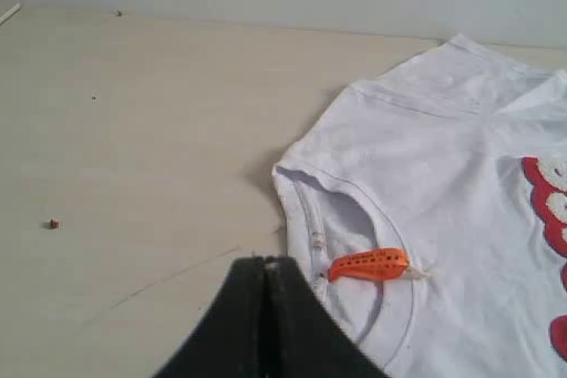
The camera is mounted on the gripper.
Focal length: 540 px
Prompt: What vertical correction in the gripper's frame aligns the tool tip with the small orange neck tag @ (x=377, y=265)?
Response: Down by 11.1 cm

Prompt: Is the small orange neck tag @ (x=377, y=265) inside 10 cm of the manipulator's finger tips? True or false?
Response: False

